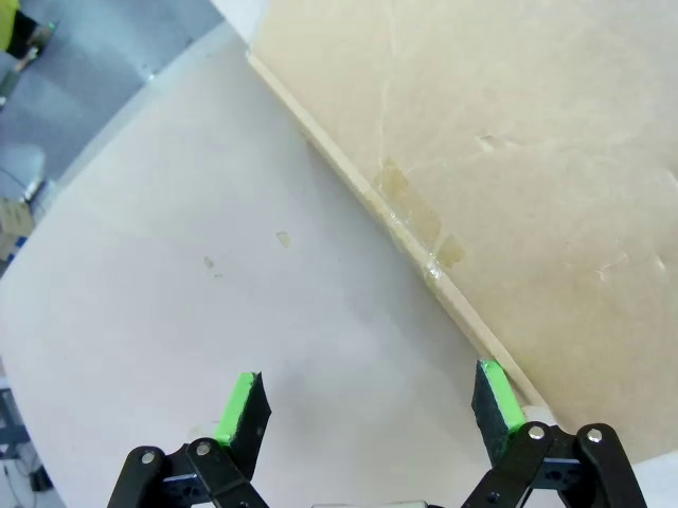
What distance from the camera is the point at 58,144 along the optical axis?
1.436 m

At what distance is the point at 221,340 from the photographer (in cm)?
25.9

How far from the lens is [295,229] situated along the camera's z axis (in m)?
0.259

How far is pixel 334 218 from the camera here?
255 mm

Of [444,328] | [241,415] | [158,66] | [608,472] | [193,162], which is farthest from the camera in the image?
[158,66]

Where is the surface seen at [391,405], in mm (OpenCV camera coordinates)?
(34, 93, 233)

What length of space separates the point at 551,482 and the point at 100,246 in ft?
1.136

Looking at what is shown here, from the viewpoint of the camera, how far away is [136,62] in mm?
1399

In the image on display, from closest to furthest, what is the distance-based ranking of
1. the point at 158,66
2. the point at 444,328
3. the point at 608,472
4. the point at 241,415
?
1. the point at 608,472
2. the point at 241,415
3. the point at 444,328
4. the point at 158,66

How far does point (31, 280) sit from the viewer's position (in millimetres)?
305

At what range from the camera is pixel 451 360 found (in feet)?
0.754

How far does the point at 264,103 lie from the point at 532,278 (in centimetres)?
23.7

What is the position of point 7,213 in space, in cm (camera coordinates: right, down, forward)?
(-144.8, -20.4, 123.0)

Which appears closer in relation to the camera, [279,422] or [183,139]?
[279,422]

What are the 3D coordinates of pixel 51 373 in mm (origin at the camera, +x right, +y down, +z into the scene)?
(-278, 110, 288)

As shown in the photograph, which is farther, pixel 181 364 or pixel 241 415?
pixel 181 364

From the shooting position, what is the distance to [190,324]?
0.872 feet

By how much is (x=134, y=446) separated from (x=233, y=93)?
0.303 m

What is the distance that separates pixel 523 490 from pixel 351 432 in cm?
17.9

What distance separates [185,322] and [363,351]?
0.432 ft

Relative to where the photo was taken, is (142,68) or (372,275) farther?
(142,68)

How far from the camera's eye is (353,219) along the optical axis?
25.3 centimetres

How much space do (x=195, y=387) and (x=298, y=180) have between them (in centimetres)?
16.8
